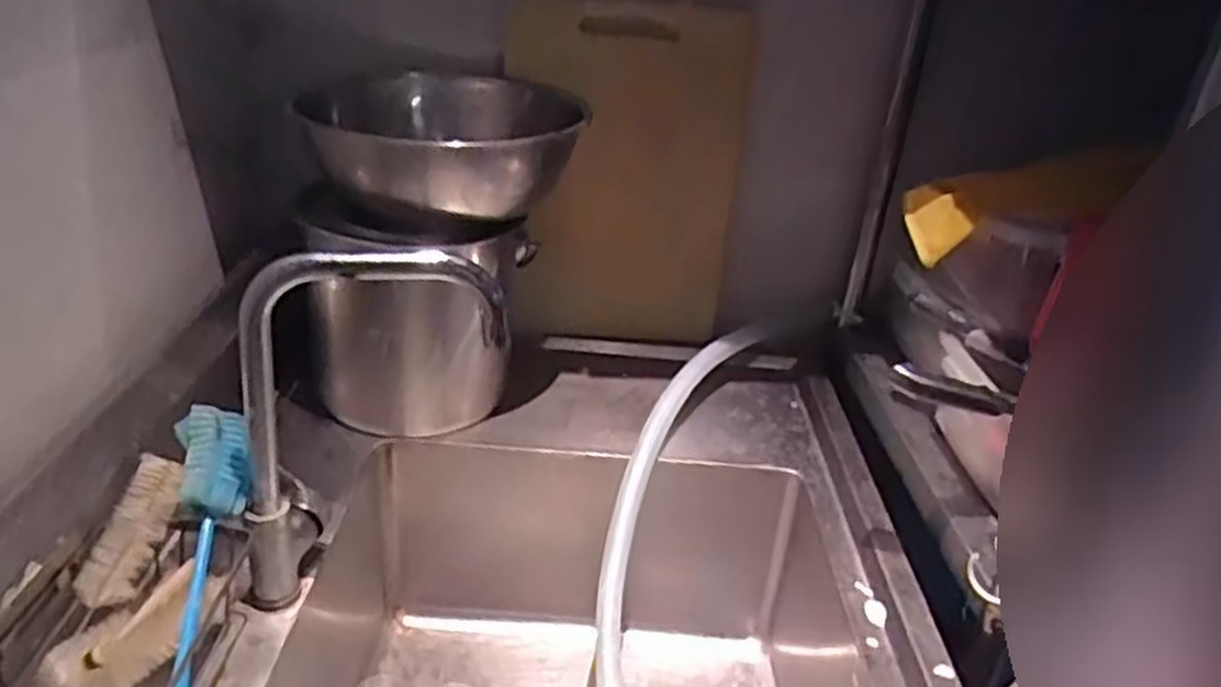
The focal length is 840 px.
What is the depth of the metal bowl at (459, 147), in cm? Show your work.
Edge pixels: (291, 111), (575, 147)
True size ≈ 32.6 cm
Size in pixels = √((575 - 291)² + (147 - 111)²) = 286 px
Distance = focal length · true size / size in pixels = 840 · 32.6 / 286 = 95.7 cm
